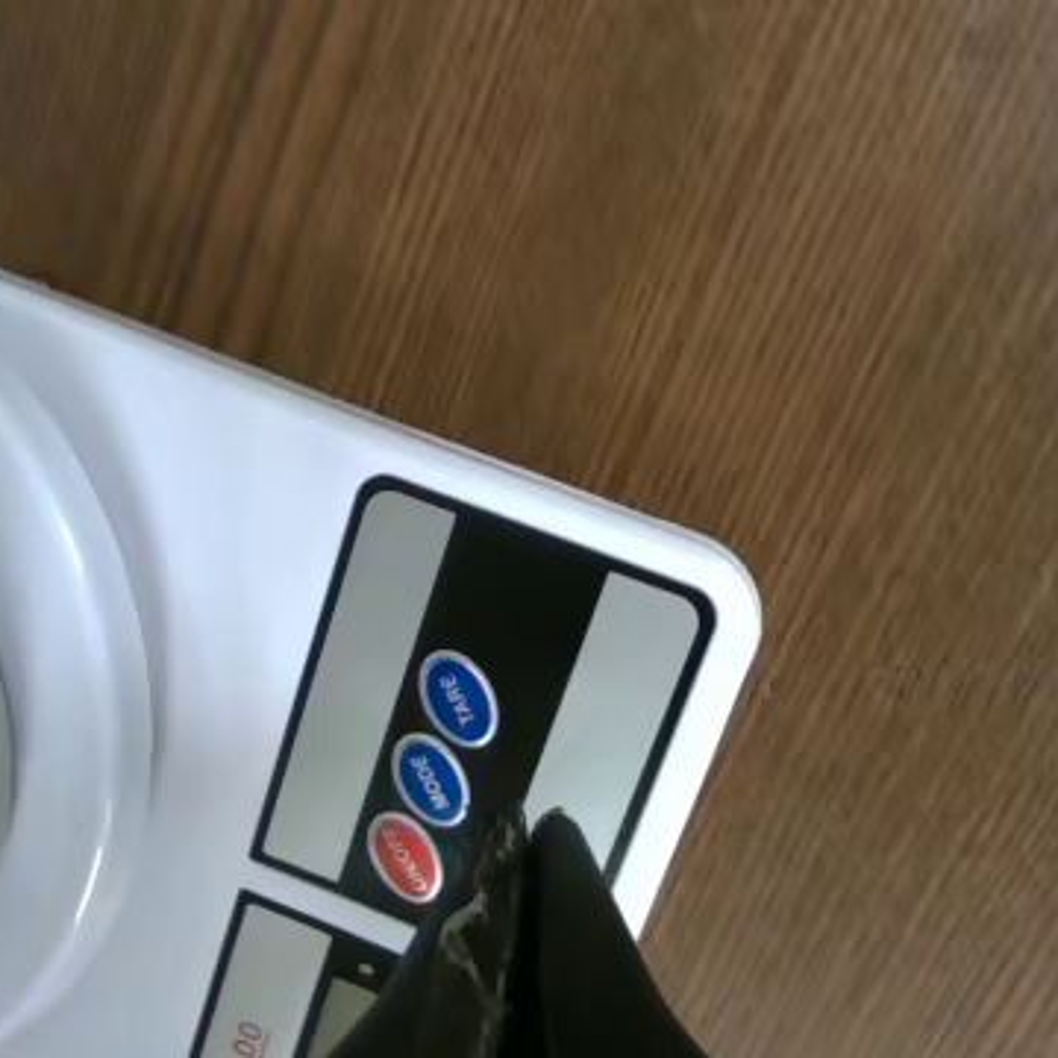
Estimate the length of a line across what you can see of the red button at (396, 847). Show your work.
Physical size ≈ 1.5 cm
Opposite edges: (372, 823), (439, 890)
Apparent size = sqrt((439 - 372)^2 + (890 - 823)^2) = 95 px
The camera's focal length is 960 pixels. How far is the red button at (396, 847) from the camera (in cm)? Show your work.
Depth = focal length * physical size / apparent size = 960 * 1.5 / 95 = 15.2 cm
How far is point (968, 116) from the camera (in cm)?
13.5
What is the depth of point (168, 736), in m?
0.16
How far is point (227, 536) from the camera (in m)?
0.15
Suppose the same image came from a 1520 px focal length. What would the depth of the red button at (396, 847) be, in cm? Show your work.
Depth = focal length * physical size / apparent size = 1520 * 1.5 / 95 = 24.0 cm
